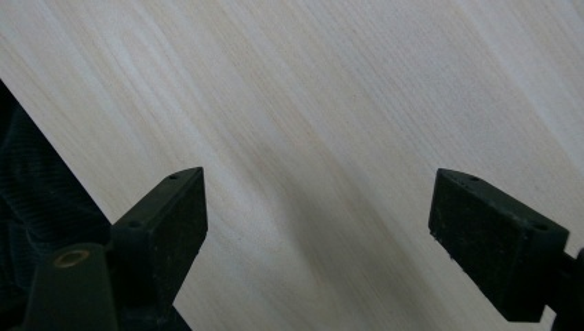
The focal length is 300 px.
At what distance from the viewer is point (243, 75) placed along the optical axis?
0.139 metres

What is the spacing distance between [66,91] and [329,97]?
129 mm

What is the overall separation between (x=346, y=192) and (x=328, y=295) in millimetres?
52

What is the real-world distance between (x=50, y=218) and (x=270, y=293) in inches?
4.80

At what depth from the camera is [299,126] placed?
0.139 meters

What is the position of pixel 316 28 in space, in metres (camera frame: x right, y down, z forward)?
(0.011, -0.062, 0.135)

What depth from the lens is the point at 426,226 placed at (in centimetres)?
13.9

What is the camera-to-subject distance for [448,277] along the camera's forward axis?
0.140m

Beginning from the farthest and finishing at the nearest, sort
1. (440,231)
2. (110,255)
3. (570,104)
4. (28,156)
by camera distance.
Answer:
(28,156)
(570,104)
(440,231)
(110,255)

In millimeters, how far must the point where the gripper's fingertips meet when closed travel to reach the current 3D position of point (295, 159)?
31

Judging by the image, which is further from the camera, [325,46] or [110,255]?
[325,46]

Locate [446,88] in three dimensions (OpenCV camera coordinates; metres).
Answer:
(0.069, -0.034, 0.133)

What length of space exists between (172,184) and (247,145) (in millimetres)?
61

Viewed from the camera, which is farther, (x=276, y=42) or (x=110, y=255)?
(x=276, y=42)

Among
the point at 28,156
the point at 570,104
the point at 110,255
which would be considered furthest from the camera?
the point at 28,156

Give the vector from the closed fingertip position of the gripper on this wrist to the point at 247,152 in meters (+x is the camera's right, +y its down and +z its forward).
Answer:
(-0.030, -0.013, 0.030)

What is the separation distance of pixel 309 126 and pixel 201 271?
0.292ft

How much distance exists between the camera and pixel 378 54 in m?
0.134

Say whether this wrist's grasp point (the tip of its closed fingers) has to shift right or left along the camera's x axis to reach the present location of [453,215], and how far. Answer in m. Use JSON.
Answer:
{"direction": "right", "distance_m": 0.040}

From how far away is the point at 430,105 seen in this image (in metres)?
0.134

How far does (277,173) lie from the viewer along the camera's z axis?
0.466 feet

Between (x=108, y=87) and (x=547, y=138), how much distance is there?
0.204m

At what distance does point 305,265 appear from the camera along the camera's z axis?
0.475ft

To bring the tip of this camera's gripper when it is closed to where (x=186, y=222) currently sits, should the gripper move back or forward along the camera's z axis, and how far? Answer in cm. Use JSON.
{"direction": "back", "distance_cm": 3.0}

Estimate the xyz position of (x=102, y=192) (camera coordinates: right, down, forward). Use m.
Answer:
(-0.095, 0.014, 0.150)

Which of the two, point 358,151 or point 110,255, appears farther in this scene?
point 358,151

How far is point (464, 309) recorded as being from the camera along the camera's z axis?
0.141 metres
